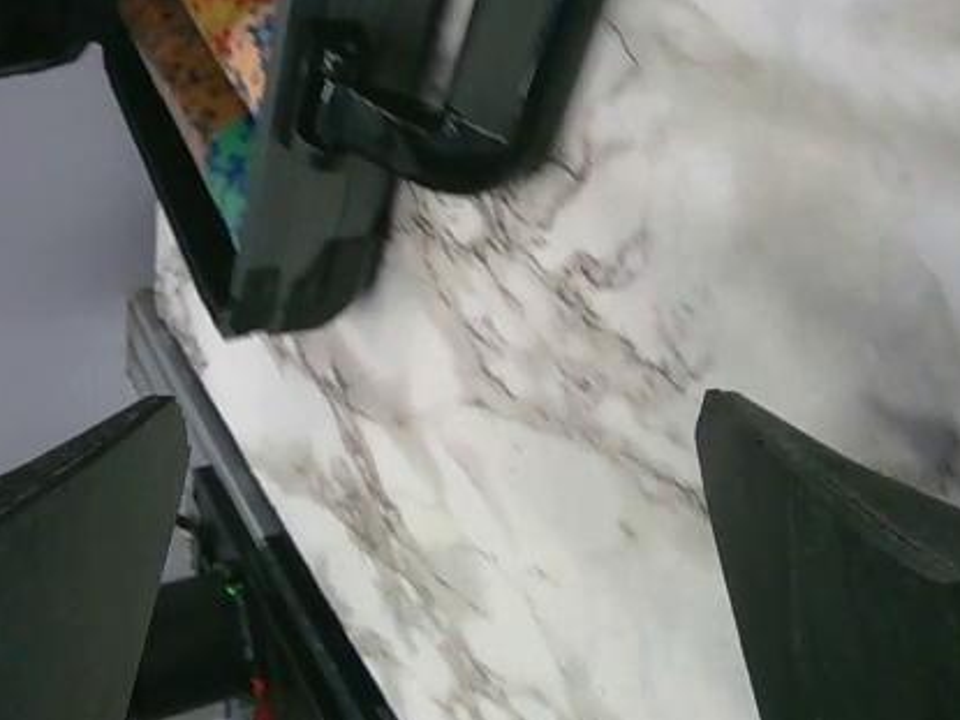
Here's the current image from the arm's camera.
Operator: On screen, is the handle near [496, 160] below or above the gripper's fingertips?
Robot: Above.
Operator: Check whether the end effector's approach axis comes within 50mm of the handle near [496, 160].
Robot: Yes.
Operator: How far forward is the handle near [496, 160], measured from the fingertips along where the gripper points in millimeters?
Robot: 85
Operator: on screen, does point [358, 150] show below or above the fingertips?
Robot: Above.
